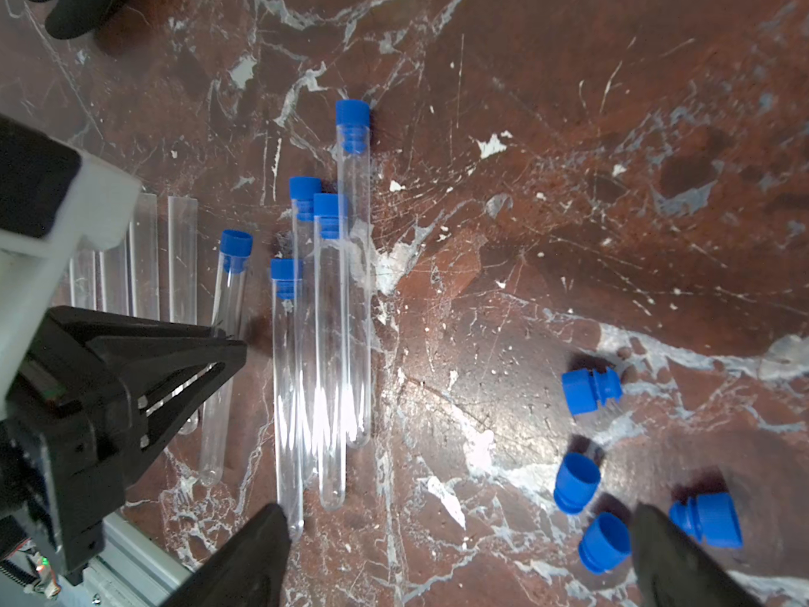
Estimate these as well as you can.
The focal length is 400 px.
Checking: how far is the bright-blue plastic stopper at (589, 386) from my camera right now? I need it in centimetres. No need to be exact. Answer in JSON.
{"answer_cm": 15}
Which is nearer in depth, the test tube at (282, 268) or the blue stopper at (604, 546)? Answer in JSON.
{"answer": "blue stopper"}
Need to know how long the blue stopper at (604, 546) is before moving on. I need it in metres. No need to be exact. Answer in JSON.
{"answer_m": 0.02}
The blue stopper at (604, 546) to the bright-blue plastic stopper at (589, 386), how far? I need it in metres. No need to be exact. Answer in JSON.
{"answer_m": 0.06}
